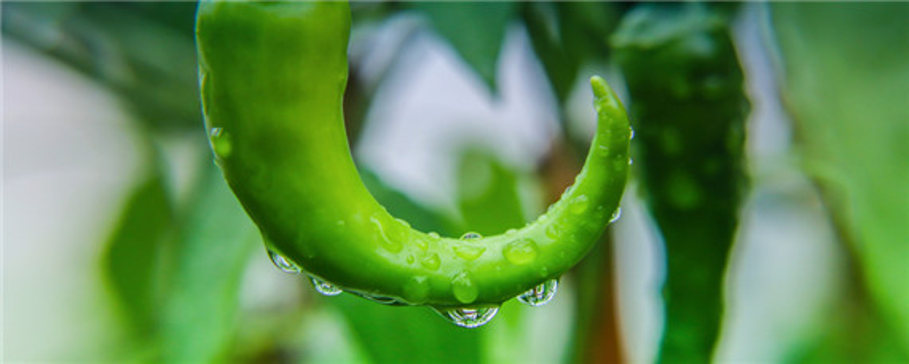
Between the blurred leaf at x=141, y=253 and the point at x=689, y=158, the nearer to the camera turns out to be the point at x=689, y=158.
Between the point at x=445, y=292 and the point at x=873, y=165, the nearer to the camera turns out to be the point at x=445, y=292.
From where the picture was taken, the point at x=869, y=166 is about two hundred seventy-eight millimetres away.
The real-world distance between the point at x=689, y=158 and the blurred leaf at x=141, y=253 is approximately one hundred eighty-eight millimetres.
